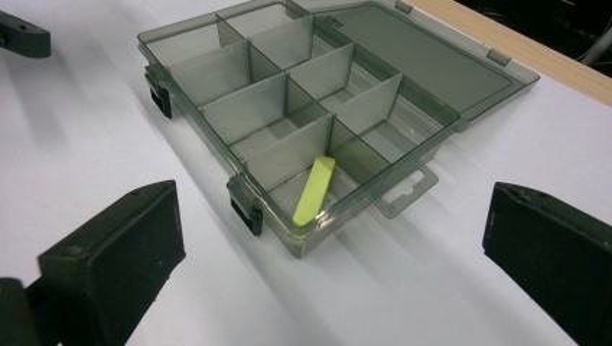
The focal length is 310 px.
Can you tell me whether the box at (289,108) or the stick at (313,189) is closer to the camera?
The stick
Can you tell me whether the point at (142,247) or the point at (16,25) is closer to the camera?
The point at (142,247)
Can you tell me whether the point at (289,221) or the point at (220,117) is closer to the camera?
The point at (289,221)
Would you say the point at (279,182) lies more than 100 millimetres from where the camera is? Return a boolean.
True
